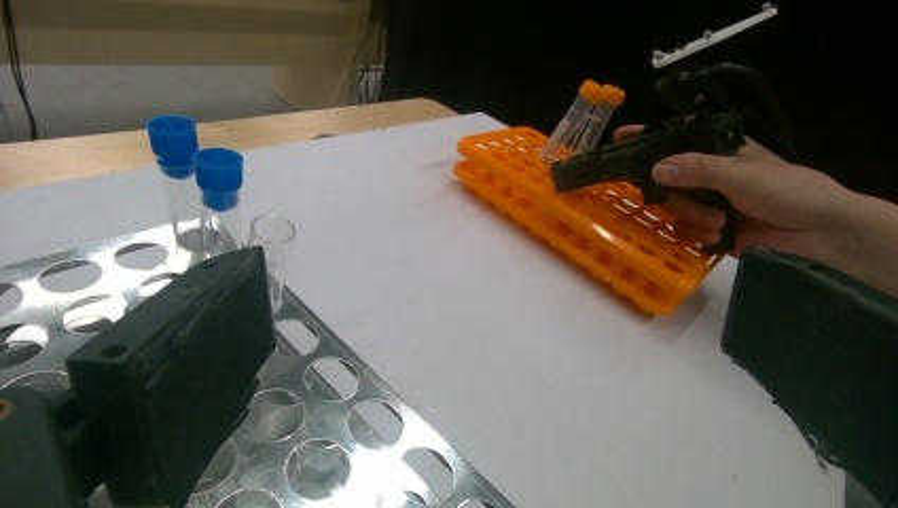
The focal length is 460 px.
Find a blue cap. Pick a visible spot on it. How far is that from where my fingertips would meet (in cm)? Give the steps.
Where the fingertips would meet: pixel (489, 262), depth: about 11.2 cm
Blue cap: pixel (172, 128), depth: about 16.7 cm
Ahead = object depth - fingertip depth = 16.7 - 11.2 = 5.5 cm
Right of the fingertips: about -11.1 cm
Down from the fingertips: about -4.8 cm
Straight-line distance = sqrt(ahead^2 + right^2 + down^2) = sqrt(5.5^2 + (-11.1)^2 + (-4.8)^2) = 13.3 cm
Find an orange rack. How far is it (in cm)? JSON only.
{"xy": [613, 233], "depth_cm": 36.6}
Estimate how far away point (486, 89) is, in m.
1.387
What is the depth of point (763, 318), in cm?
8.4
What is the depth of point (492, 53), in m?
1.338
